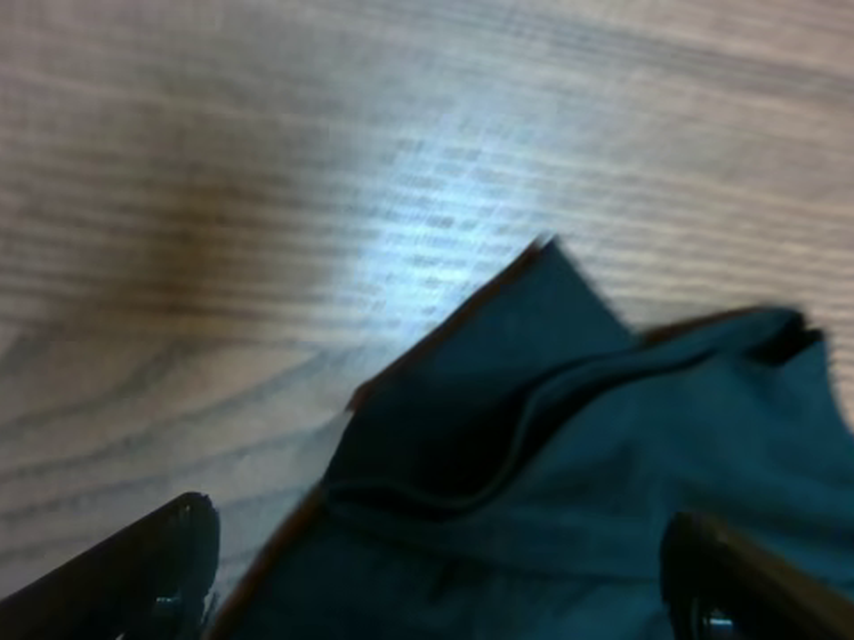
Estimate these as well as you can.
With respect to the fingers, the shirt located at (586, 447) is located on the right.
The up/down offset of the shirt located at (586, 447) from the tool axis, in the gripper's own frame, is 2.9 cm down.
